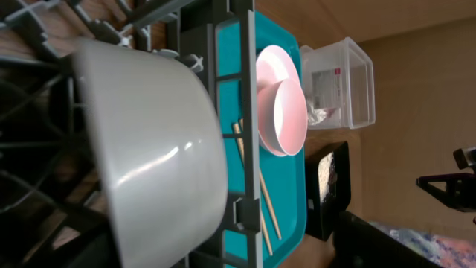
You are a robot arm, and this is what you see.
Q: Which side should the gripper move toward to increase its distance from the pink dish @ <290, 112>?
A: left
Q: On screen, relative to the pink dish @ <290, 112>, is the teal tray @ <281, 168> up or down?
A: down
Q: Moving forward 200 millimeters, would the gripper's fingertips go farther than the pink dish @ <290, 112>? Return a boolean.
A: false
